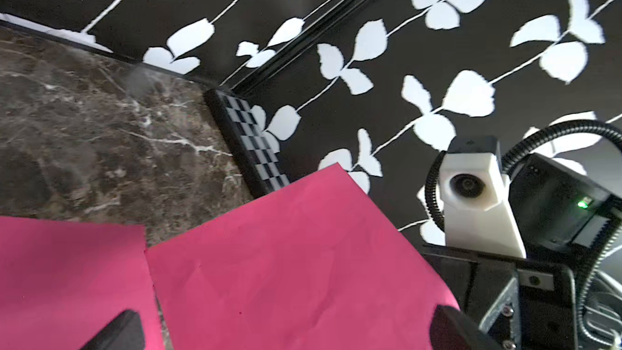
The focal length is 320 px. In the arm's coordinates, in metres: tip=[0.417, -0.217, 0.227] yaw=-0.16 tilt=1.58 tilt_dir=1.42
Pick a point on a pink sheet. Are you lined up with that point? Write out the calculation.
Pink sheet: at (298, 293)
Spot straight below the gripper: below the image
Offset right in the image ≈ 0.045 m
Offset up in the image ≈ 0.051 m
Image right, in the arm's axes = (cos(yaw), sin(yaw)) = (cos(-0.16), sin(-0.16)) = (0.987, -0.159)
Image up, in the arm's axes = (-sin(yaw), cos(yaw)) = (0.159, 0.987)
Move = offset right · image right + offset up · image up = 0.045 · (0.987, -0.159) + 0.051 · (0.159, 0.987) = (0.053, 0.043) m
Goal = tip + move = (0.417, -0.217) + (0.053, 0.043) = (0.470, -0.174) m
Distance to move = √(0.053² + 0.043²) = 0.068 m
Lined up (within 0.02 m)? 0.068 ≥ 0.02, so no
